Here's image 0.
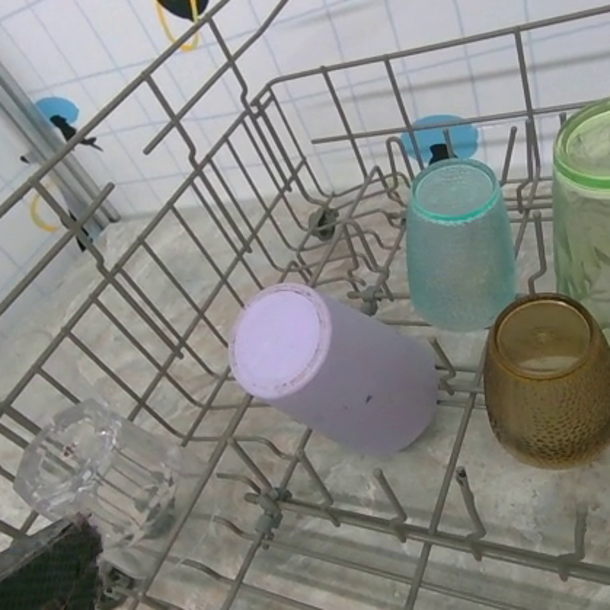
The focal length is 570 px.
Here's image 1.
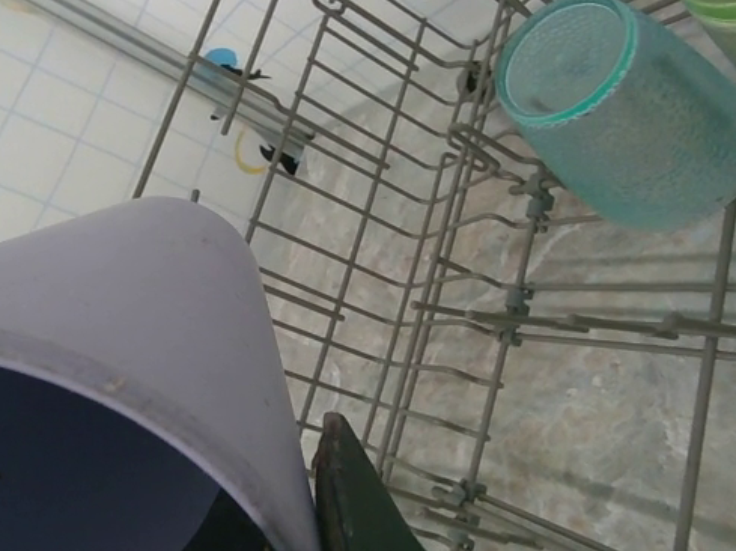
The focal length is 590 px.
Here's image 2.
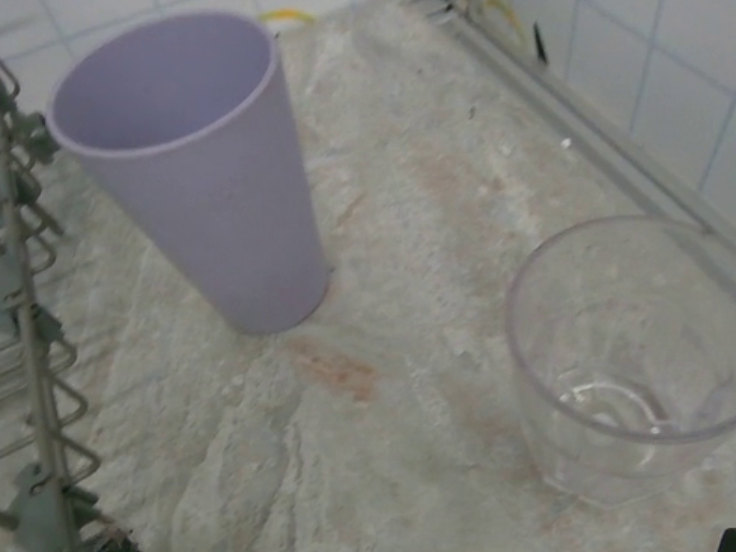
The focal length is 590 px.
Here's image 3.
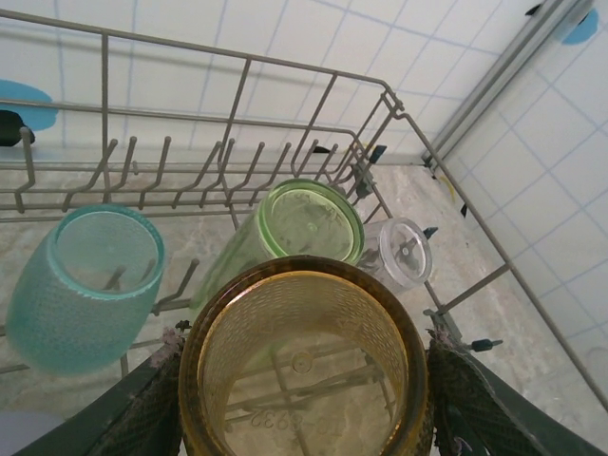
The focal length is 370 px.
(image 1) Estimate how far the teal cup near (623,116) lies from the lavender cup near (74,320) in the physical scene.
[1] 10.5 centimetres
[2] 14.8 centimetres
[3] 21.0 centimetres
[3]
